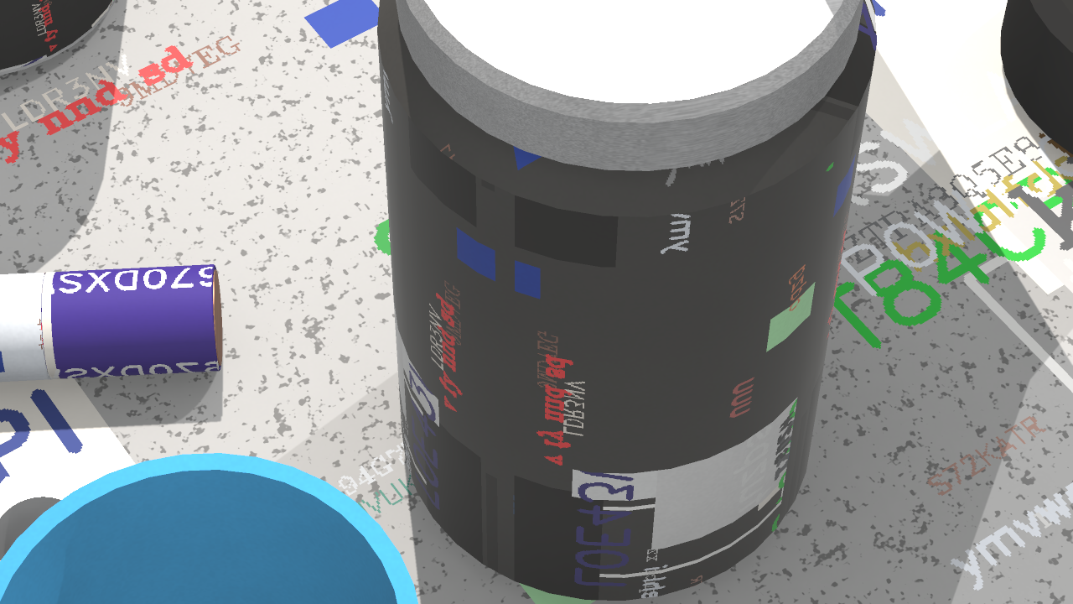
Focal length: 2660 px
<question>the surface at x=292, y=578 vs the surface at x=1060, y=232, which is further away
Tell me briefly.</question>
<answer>Farther: the surface at x=1060, y=232</answer>
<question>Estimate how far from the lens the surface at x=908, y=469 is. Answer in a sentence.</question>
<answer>I'd estimate 51.4 centimetres.</answer>
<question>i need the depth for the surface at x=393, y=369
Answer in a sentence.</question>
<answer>I'd say 52.7 centimetres.</answer>
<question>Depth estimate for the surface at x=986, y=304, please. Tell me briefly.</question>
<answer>Somewhere near 53.7 centimetres.</answer>
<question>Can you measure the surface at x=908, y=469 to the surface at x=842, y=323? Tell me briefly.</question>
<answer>Just about 3.6 centimetres.</answer>
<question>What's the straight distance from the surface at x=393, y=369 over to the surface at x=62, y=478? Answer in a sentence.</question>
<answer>My estimate is 7.1 centimetres.</answer>
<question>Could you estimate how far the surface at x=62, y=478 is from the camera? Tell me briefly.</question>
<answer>Maybe 49.5 centimetres.</answer>
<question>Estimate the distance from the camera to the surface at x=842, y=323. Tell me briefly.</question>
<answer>About 53.4 centimetres from the camera.</answer>
